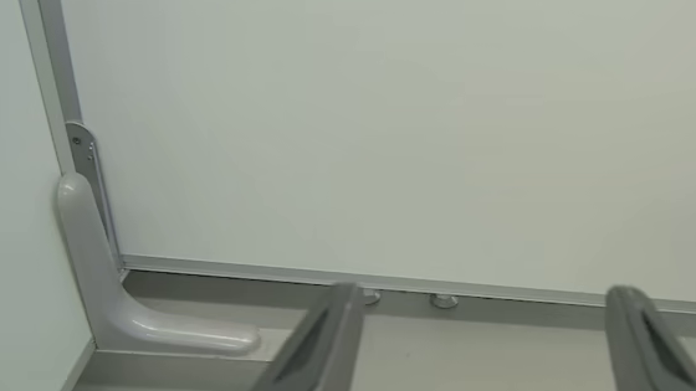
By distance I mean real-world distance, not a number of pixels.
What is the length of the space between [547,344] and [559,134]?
295 millimetres

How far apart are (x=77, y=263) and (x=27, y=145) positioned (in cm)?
11.9

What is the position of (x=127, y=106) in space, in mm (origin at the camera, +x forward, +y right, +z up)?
(644, -208, 84)

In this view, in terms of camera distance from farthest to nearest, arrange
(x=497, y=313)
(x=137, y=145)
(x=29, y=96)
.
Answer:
(x=497, y=313) > (x=137, y=145) > (x=29, y=96)

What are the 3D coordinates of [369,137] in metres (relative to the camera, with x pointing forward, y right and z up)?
(0.641, 0.025, 0.060)

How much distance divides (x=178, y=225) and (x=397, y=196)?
24.5 cm

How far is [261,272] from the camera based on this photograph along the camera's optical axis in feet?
2.432

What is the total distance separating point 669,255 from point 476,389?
292 mm

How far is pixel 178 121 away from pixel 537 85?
0.359 metres

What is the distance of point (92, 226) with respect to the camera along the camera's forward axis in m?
0.565

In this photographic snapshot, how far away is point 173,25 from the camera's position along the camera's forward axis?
1.970ft

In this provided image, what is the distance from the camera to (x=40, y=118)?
1.684 ft

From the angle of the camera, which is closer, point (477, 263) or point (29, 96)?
point (29, 96)

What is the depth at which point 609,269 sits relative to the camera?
2.308 feet

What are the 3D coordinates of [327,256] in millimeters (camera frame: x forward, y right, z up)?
(723, -21, -72)

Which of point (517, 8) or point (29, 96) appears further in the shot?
point (517, 8)

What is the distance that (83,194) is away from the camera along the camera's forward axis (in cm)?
55.1

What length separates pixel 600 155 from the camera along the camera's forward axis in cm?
63.1

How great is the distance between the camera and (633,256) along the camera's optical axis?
692 mm

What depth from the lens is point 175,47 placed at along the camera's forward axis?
611 mm

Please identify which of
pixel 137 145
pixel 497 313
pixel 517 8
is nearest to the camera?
pixel 517 8

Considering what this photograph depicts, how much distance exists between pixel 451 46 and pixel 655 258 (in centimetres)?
36.9
